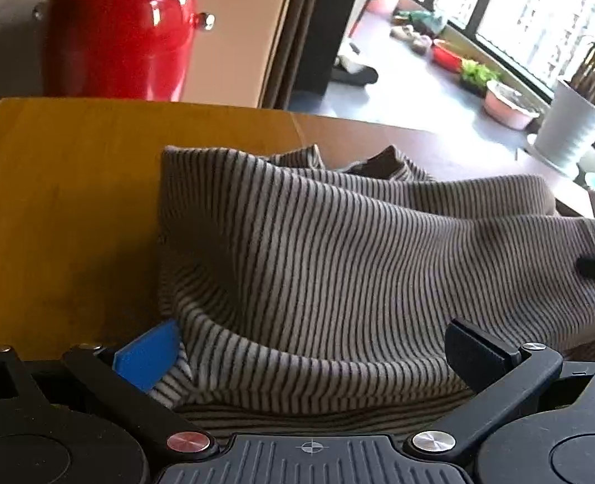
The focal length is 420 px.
Operator: distance camera the spot at pixel (404, 259)
In centimeters, please. Reply in plain English.
Robot: Depth: 17.7cm.
Operator: distance camera the smooth wooden table located at (48, 187)
In centimeters, please. Reply in plain English.
Robot: Depth: 22.7cm.
Operator: distance camera the red bin located at (120, 31)
In centimeters, please. Reply in plain English.
Robot: Depth: 47.6cm.
Operator: distance camera the spot at pixel (510, 80)
In centimeters, please. Reply in plain English.
Robot: Depth: 218.0cm.
Operator: distance camera the spot at pixel (532, 11)
In centimeters, please. Reply in plain English.
Robot: Depth: 206.6cm.
Operator: distance camera the spot at pixel (325, 27)
In centimeters, please. Reply in plain English.
Robot: Depth: 130.4cm.
Operator: Check which of the spot at pixel (324, 5) and the spot at pixel (395, 283) is farther from the camera. Reply in plain English.
Robot: The more distant is the spot at pixel (324, 5).
Operator: Quick check: how far is the smooth wooden table located at (48, 187) from the red bin located at (120, 31)? In centimeters, please. Reply in plain English.
Robot: Approximately 36.1cm.
